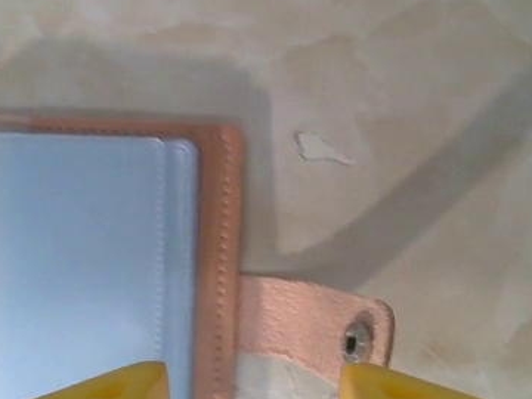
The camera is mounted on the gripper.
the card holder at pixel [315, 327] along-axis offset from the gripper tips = 5.3 cm
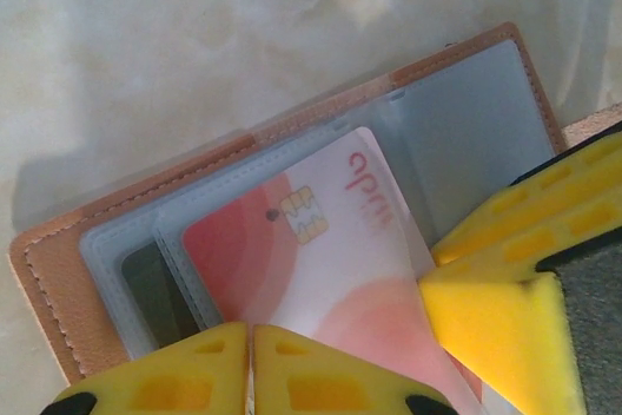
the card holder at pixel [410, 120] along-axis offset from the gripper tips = 5.1 cm
